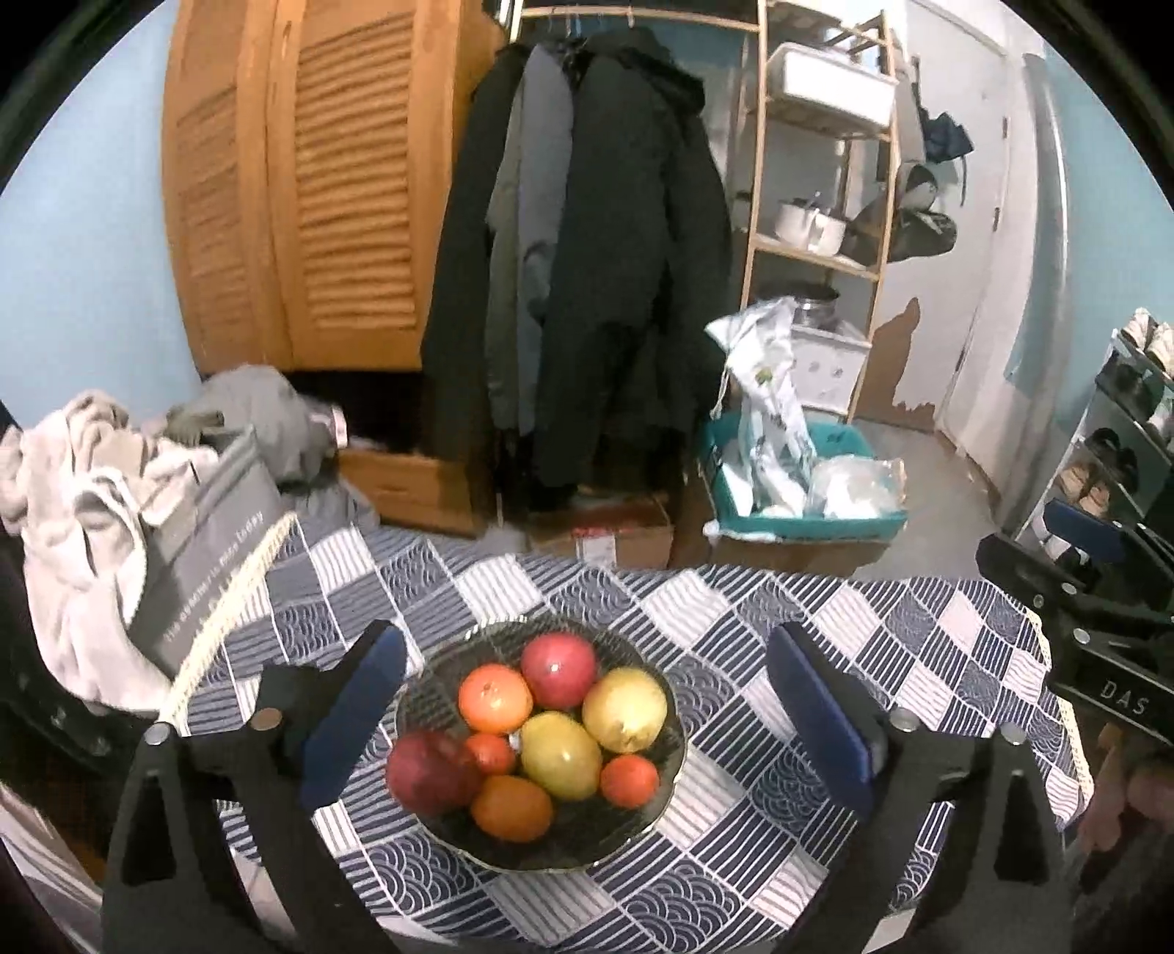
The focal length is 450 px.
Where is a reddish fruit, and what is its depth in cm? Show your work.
Pixel: (556, 660)
Edge pixels: (521, 670), (596, 670)
Size in pixels = 596 - 521 = 75 px
Actual size ≈ 6.4 cm
Depth = focal length * actual size / size in pixels = 450 * 6.4 / 75 = 38.4 cm
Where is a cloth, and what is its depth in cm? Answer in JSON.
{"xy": [748, 836], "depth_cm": 27.3}
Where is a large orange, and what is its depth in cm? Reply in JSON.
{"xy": [511, 809], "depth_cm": 26.7}
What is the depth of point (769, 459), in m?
0.686
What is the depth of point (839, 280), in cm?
94.0
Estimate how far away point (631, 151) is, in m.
0.481
